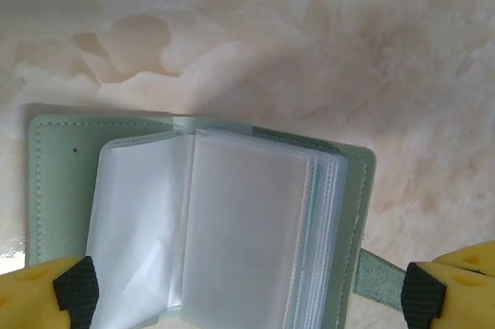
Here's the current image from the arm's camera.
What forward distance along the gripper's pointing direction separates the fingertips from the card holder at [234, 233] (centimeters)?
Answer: 5.8cm.
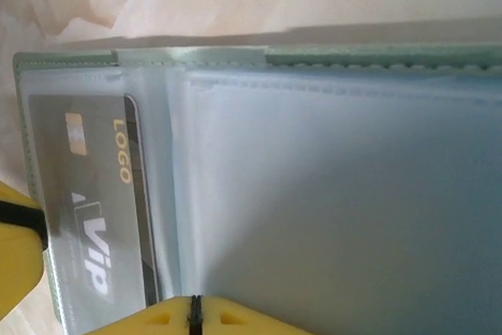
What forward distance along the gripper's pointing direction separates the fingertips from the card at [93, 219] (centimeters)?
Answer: 3.3cm.
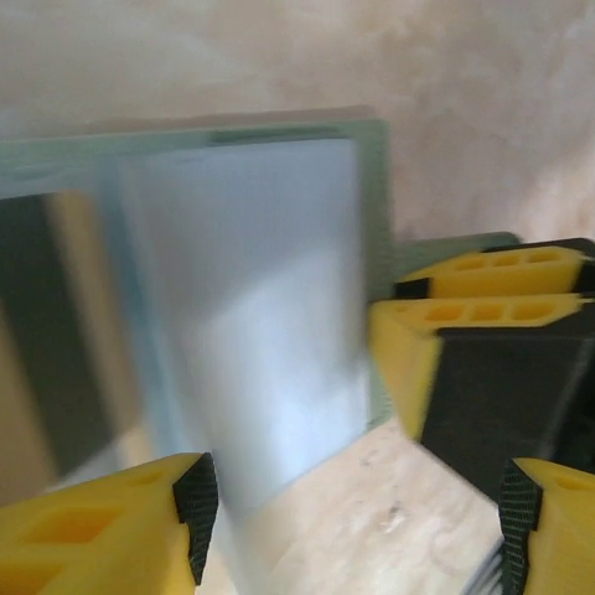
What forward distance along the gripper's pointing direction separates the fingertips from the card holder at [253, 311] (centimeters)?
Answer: 4.0cm.
